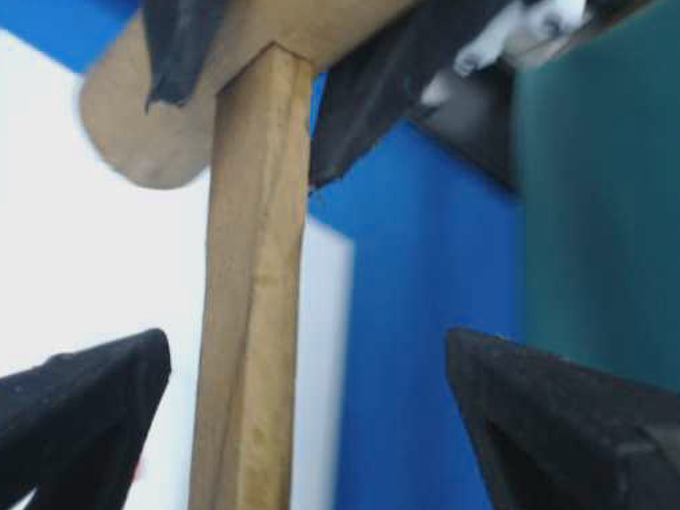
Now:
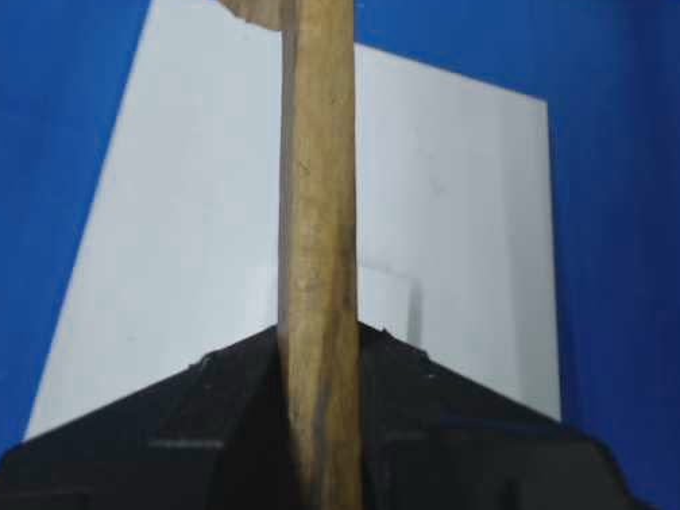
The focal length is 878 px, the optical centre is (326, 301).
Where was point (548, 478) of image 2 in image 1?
on the gripper
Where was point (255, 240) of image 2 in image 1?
[67, 322]
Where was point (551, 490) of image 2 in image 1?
on the gripper
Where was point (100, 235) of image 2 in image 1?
out of view
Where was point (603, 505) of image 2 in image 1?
on the gripper
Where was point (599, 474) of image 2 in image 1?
on the gripper
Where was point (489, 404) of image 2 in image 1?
on the gripper
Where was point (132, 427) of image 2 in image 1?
on the gripper
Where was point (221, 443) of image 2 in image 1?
on the gripper
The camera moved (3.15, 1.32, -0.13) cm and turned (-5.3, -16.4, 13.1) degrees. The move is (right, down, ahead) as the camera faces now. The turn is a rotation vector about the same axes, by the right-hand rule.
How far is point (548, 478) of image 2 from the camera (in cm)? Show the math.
In image 1: it moves with the camera, so can't triangulate
Depth by eye ≈ 7.2 cm
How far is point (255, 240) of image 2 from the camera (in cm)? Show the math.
In image 1: (67, 322)
Lens distortion: small
Without the rotation = (67, 322) rotated by (5.3, 16.4, -13.1) degrees = (325, 269)
Disparity in x = 325 − 255 = 70 px
Pixels from centre = 325 − 326 = -1 px
Depth = (focal length × move right − pixels from centre × move ahead) / disparity = (878 × 3.15 − (-1) × (-0.13)) / 70 = (2765.7 − 0.13) / 70 = 2765.57 / 70 = 39.5 cm
